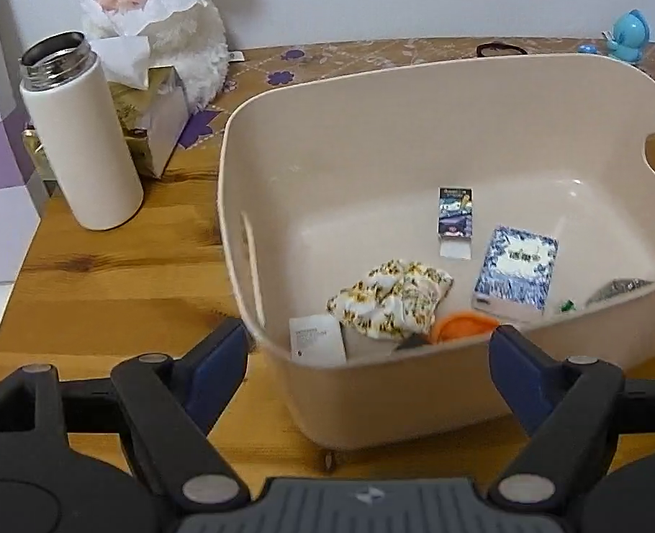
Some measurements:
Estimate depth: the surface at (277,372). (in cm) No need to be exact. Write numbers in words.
Twenty-two centimetres
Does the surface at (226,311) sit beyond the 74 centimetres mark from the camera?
Nope
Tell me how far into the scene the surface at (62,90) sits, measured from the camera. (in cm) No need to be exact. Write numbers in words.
Thirty-two centimetres
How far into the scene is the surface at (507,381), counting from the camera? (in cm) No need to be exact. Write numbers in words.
Thirteen centimetres
